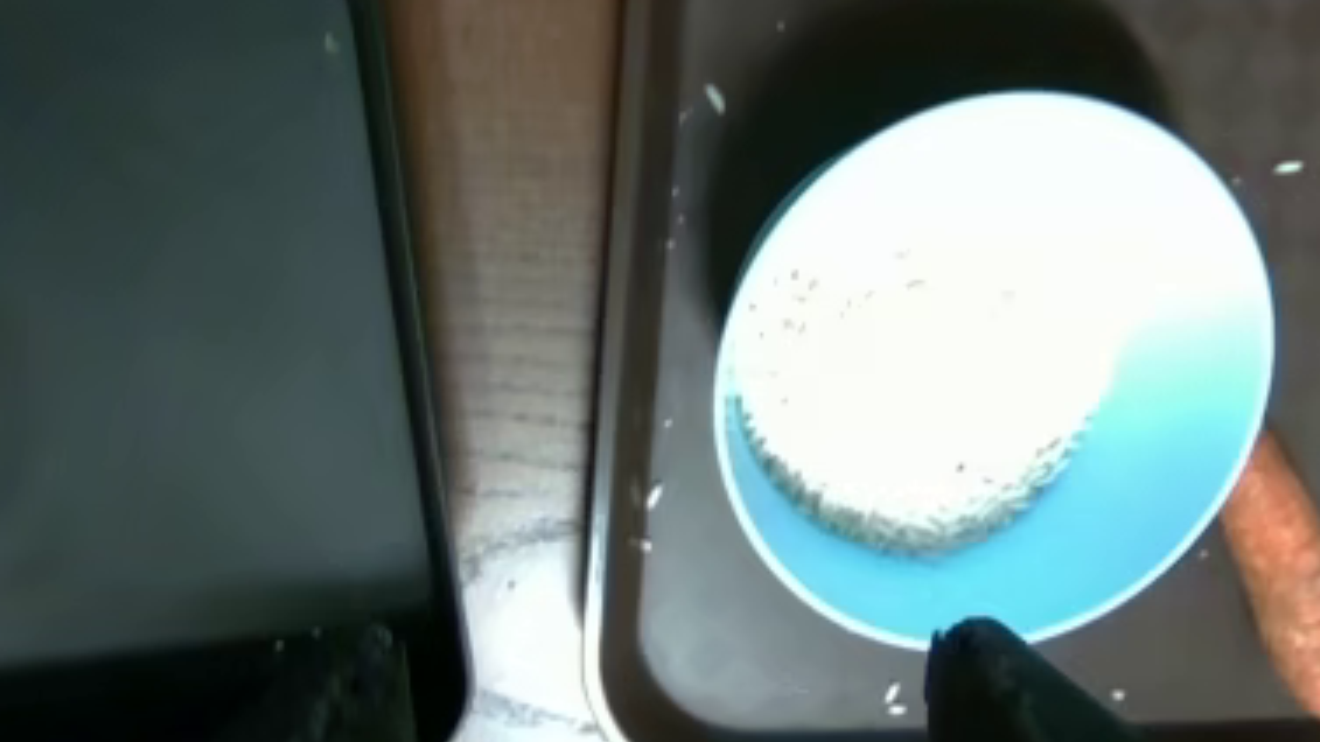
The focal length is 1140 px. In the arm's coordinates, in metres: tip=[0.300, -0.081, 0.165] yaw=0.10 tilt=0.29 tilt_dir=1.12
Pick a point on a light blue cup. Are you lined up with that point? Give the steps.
Light blue cup: pixel (1090, 169)
Where the gripper would land: (537, 270)
Offset right in the image ≈ 0.116 m
Offset up in the image ≈ 0.027 m
Image right, in the arm's axes = (cos(yaw), sin(yaw)) = (cos(0.10), sin(0.10)) = (0.995, 0.100)
Image up, in the arm's axes = (-sin(yaw), cos(yaw)) = (-0.100, 0.995)
Move = offset right × image right + offset up × image up = 0.116 × (0.995, 0.100) + 0.027 × (-0.100, 0.995) = (0.113, 0.038) m
Target = tip + move = (0.300, -0.081) + (0.113, 0.038) = (0.413, -0.043) m
Length of the move = √(0.113² + 0.038²) = 0.119 m
Lined up (within 0.02 m)? 0.119 ≥ 0.02, so no
